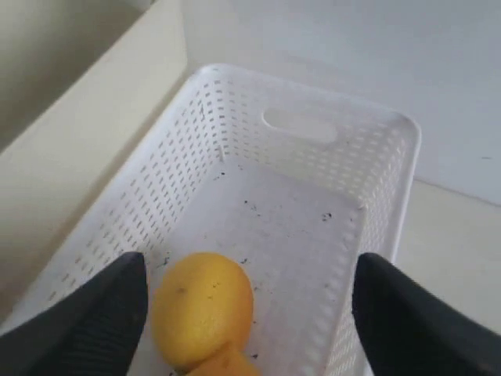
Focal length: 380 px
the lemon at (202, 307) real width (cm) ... 6
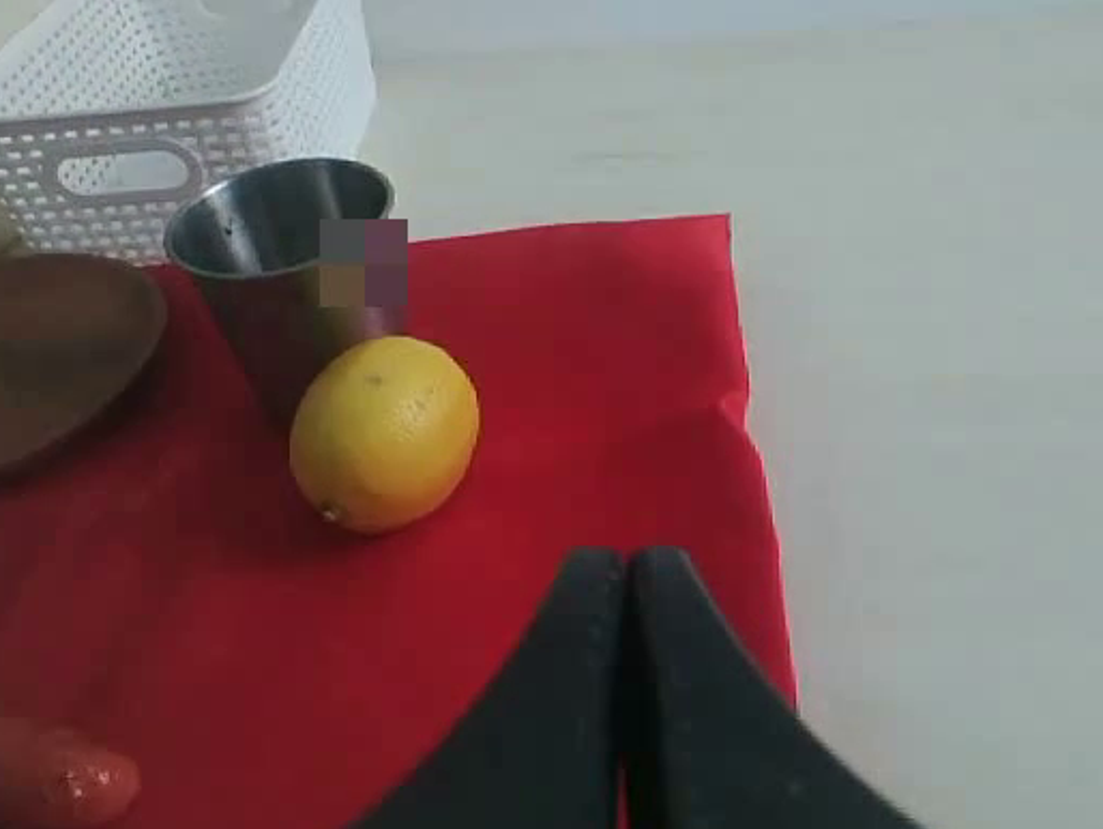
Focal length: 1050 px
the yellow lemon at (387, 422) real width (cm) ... 6
